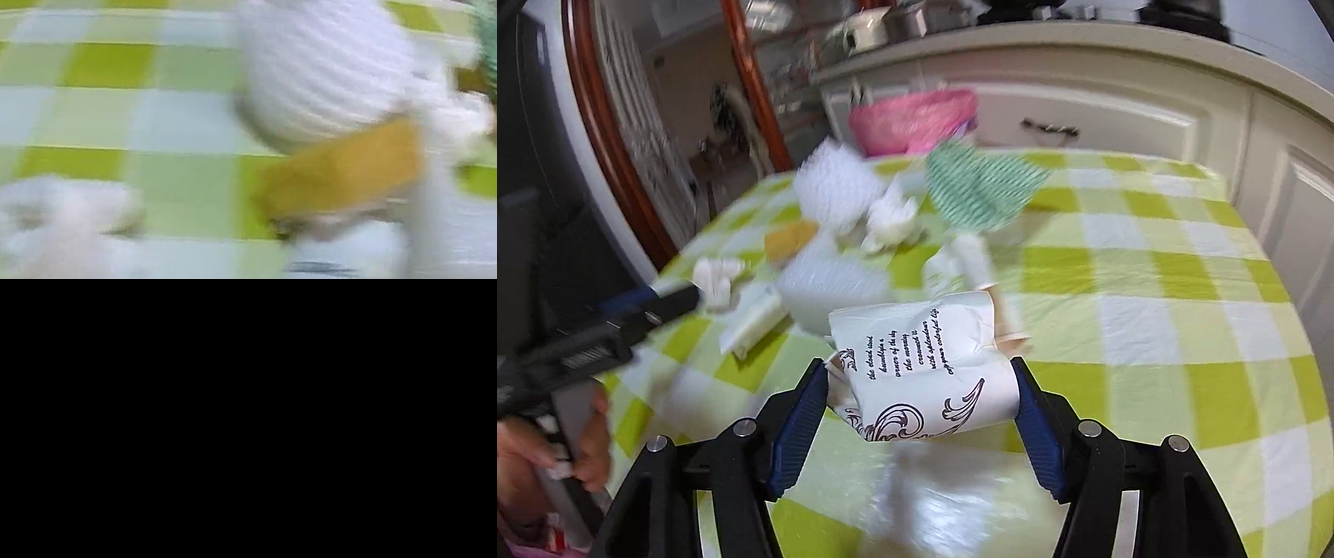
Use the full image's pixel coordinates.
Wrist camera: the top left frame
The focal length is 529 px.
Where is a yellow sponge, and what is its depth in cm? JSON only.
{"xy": [346, 168], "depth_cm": 18.6}
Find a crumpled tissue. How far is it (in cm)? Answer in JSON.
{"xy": [68, 236], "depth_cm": 16.6}
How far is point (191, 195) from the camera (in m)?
0.246
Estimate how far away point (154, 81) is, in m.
0.315
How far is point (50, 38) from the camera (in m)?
0.347
